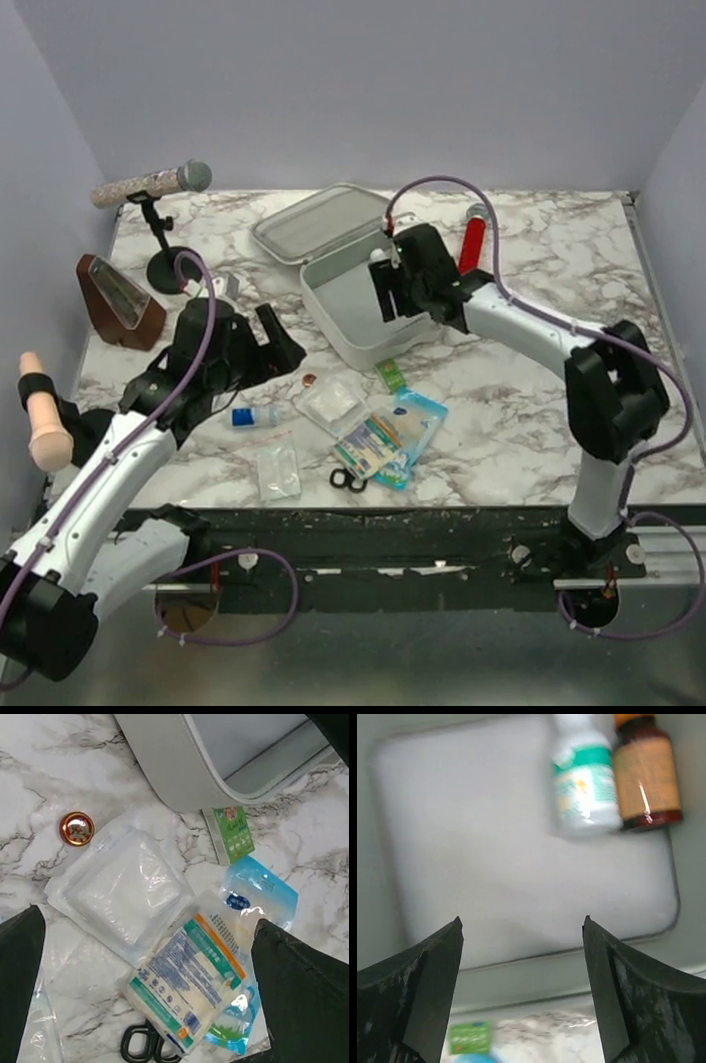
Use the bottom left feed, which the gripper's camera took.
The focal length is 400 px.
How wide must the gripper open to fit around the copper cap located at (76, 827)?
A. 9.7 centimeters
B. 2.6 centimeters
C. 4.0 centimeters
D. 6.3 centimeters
B
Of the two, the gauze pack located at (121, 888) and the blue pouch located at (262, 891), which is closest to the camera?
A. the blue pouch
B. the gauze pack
B
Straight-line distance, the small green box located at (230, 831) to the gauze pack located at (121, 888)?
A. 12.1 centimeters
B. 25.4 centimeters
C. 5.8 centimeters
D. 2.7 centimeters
A
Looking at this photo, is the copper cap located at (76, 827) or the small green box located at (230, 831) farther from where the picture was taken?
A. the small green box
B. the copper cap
A
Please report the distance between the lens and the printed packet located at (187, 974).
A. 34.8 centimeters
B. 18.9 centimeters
A
